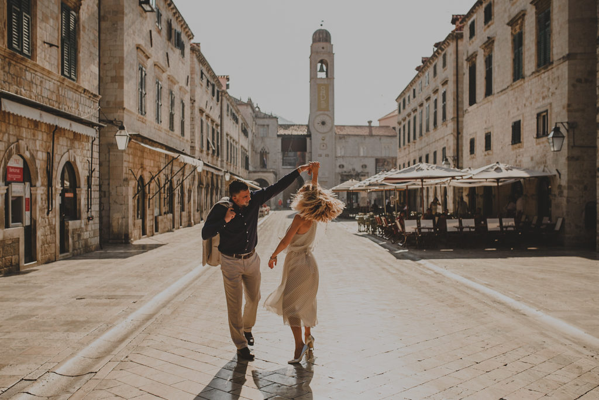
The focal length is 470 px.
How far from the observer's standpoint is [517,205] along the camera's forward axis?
17734mm

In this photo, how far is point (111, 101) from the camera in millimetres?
16047

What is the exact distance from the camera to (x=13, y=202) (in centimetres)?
1046

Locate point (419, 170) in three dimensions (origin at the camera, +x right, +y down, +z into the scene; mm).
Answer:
(4112, -1015, 16234)

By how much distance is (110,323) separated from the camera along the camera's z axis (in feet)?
19.8

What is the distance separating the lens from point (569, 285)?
27.6 feet

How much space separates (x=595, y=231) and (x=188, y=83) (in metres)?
21.2

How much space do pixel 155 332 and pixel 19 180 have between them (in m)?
6.89

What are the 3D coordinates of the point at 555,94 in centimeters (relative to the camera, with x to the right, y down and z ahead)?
(877, -362, 1619)

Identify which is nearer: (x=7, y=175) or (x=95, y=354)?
(x=95, y=354)

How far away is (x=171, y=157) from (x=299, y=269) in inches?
757

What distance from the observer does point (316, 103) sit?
65.6 meters

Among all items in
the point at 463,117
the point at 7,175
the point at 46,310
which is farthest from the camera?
the point at 463,117

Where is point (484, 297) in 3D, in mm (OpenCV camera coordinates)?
(2999, 1583, 7676)

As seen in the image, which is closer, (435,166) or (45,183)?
(45,183)

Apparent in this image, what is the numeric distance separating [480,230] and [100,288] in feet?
39.0

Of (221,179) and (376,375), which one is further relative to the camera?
(221,179)

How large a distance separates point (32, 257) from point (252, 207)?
8.54 metres

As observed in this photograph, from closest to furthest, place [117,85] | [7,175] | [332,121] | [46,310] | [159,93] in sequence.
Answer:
[46,310] < [7,175] < [117,85] < [159,93] < [332,121]

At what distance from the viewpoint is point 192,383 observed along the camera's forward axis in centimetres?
409

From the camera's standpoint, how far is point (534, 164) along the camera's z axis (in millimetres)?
17562

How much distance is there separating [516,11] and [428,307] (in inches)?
662

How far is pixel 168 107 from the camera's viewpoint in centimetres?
2241
